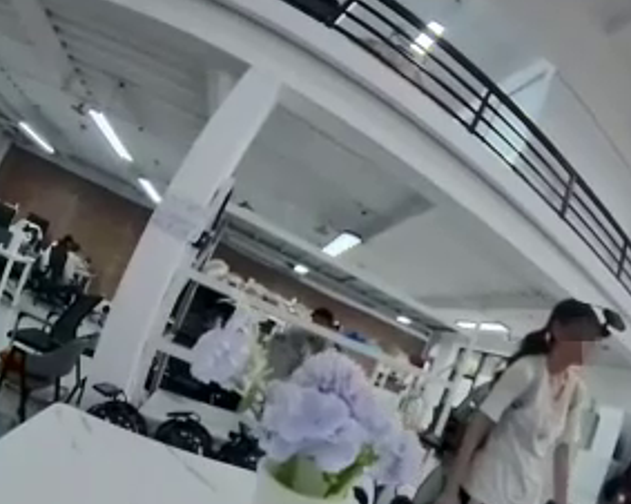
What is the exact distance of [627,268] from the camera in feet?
10.465

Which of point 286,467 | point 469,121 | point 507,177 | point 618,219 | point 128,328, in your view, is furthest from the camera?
point 618,219

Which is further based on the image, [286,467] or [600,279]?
[600,279]

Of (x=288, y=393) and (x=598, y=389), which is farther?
(x=598, y=389)

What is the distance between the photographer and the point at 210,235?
193.1 cm

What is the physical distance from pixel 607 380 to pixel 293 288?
5.891m

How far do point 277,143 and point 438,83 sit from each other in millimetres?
1542

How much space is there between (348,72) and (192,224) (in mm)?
1304

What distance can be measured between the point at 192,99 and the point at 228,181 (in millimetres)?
1838

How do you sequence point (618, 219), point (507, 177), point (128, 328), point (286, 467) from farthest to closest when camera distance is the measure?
point (618, 219) > point (507, 177) > point (128, 328) > point (286, 467)

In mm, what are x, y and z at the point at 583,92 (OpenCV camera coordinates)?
(3022, -2202, 3288)

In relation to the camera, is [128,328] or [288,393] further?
[128,328]

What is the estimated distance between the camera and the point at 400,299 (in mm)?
2240

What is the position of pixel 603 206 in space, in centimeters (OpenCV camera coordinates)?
(310.0, -72.3, 296.0)

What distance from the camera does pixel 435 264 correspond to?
4.324 metres

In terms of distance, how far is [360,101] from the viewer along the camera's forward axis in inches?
86.27

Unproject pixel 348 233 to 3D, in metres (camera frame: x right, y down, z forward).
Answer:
(0.355, -0.211, 3.752)

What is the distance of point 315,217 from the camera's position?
165.82 inches

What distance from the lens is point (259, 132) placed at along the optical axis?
3340 millimetres

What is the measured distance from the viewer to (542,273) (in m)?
2.478

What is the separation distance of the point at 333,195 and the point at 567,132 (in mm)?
2774

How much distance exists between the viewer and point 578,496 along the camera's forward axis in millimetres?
2536

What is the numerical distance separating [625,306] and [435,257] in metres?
2.380
